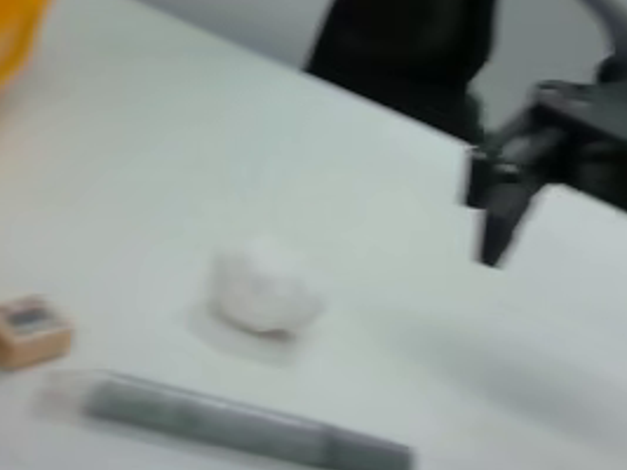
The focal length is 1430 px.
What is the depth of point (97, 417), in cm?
46.2
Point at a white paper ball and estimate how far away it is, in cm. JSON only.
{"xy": [261, 283], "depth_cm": 53.8}
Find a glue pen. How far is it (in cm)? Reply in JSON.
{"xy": [238, 426], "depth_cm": 46.8}
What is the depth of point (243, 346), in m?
0.537
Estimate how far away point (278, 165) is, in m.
0.713
